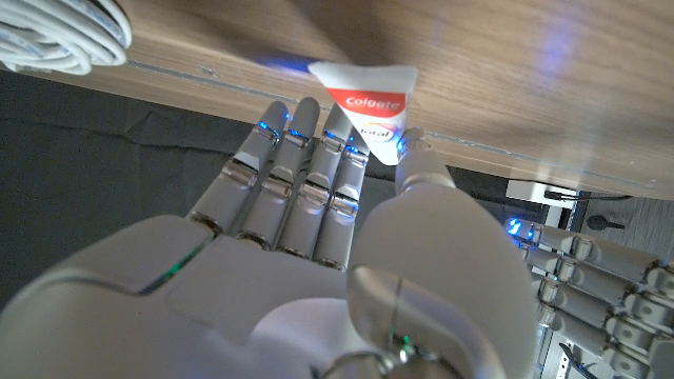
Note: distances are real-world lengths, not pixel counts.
The distance separating point (373, 170) and point (554, 55) is roughly twenty-one inches.
The distance separating the wooden table at (506, 74) and point (108, 21) is roughly eight inches.
The distance separating point (586, 74) and point (331, 50) is roughly five inches.
